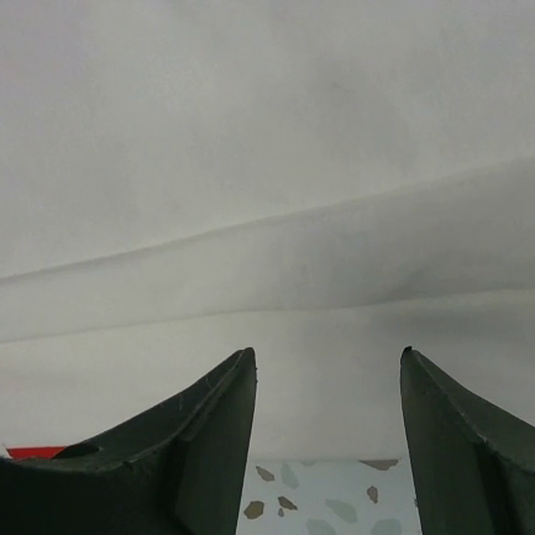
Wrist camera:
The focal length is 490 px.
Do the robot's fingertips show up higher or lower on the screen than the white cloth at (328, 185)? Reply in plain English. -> In the picture, the robot's fingertips appear lower than the white cloth at (328, 185).
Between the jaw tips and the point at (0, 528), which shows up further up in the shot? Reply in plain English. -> In the shot, the jaw tips appear further up.
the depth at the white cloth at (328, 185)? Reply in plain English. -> In this image, the depth of the white cloth is roughly 0.187 metres.
